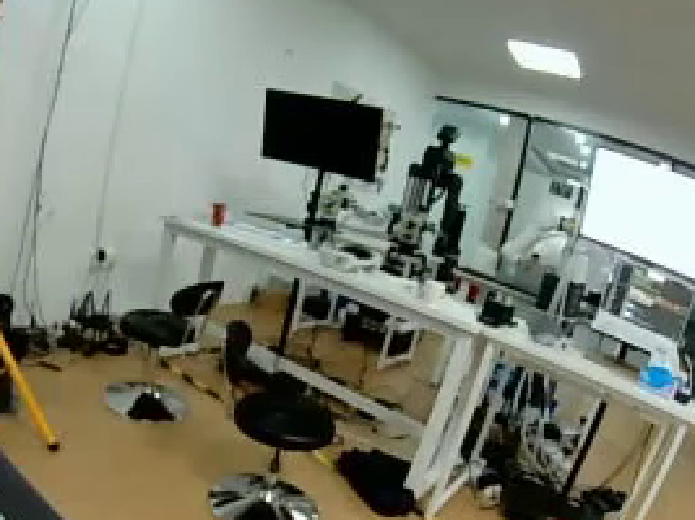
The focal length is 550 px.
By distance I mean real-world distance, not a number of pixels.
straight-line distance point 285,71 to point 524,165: 9.6 ft.
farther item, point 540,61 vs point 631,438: Point 540,61.
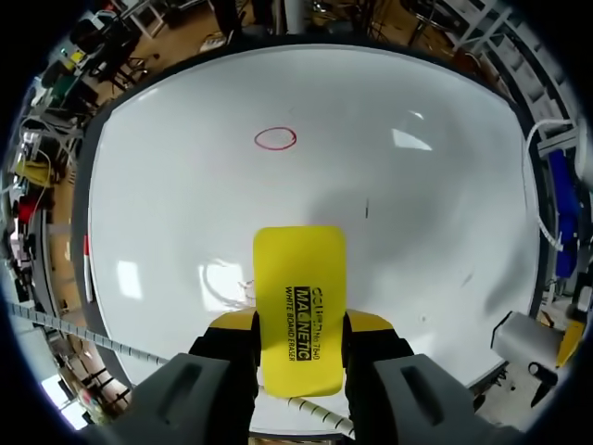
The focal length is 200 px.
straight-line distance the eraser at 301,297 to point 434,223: 0.6 ft.
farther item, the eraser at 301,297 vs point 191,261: Point 191,261.
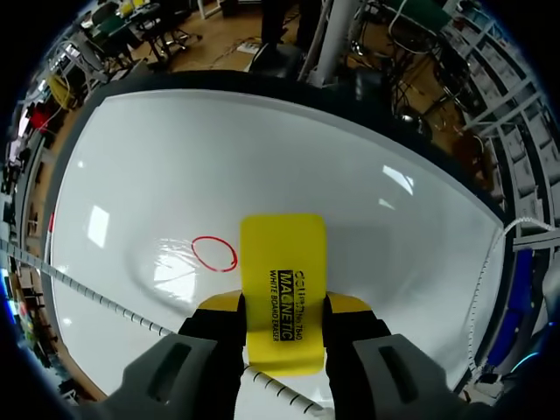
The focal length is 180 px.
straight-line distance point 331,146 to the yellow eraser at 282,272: 0.4 ft.
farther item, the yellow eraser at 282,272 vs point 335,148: Point 335,148.
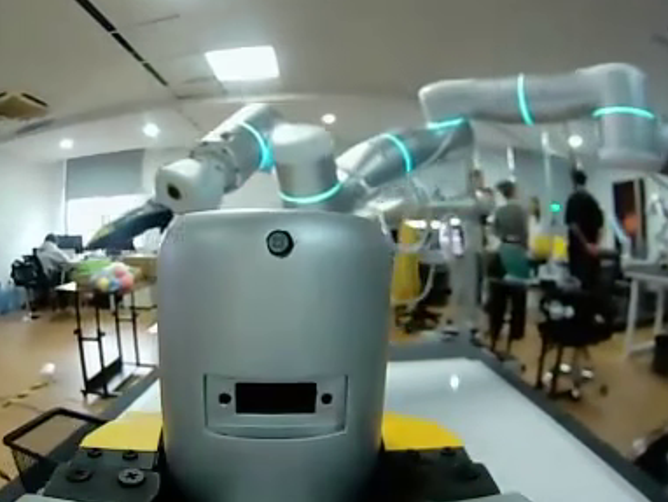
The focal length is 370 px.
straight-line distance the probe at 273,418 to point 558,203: 16.4 ft.
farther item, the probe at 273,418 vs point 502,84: Point 502,84.
